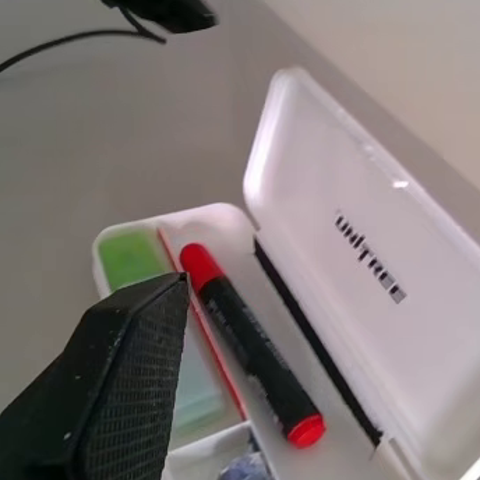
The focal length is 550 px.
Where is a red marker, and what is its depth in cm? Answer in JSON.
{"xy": [302, 423], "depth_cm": 22.3}
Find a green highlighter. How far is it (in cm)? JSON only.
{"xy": [131, 256], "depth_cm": 29.1}
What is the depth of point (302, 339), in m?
0.28
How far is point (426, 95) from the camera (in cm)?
49.6
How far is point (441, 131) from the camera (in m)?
0.45
